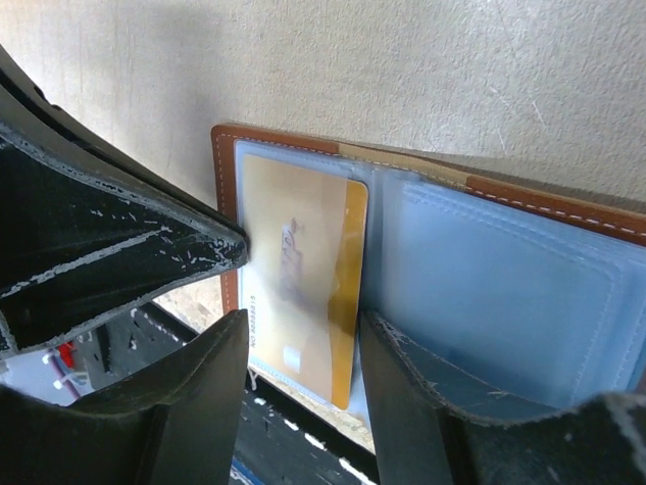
**Question:** What is the remaining forward travel for the fingers to reach the thin credit card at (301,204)?
**Answer:** 1.0 in

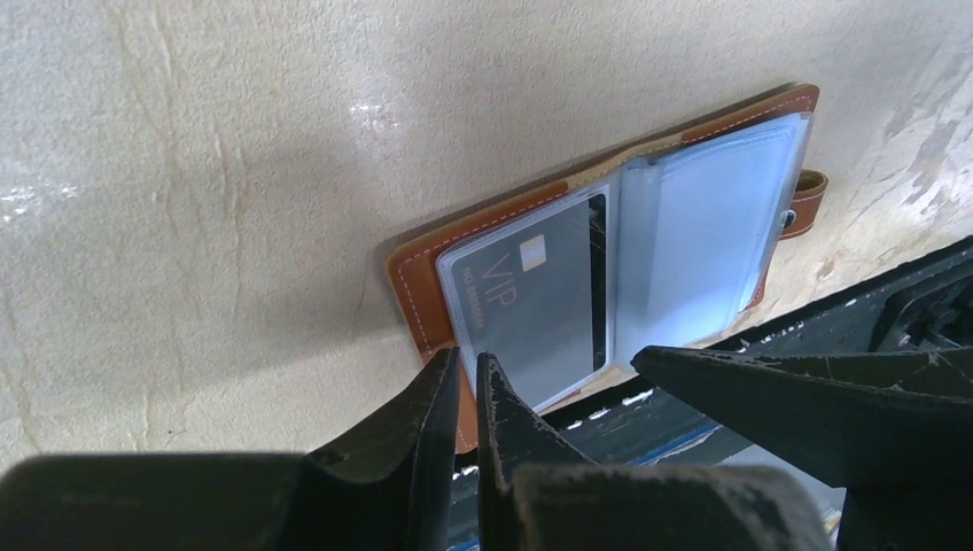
**Question:** What is the remaining forward travel for the fingers to reach the grey VIP card?
**Answer:** 0.9 in

